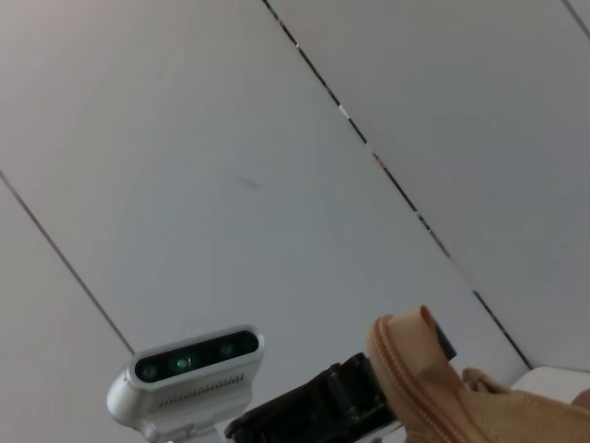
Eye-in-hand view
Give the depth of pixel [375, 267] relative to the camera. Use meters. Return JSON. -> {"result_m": 0.788}
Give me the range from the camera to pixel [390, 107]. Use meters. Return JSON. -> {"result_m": 0.763}
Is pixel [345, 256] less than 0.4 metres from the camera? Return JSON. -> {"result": false}
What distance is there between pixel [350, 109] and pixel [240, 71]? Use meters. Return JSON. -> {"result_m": 0.156}
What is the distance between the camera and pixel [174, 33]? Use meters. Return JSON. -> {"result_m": 0.770}
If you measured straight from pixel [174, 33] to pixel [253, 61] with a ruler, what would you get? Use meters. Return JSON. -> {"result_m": 0.106}
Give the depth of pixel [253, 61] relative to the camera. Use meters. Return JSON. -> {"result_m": 0.786}
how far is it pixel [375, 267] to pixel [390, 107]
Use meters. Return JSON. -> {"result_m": 0.213}
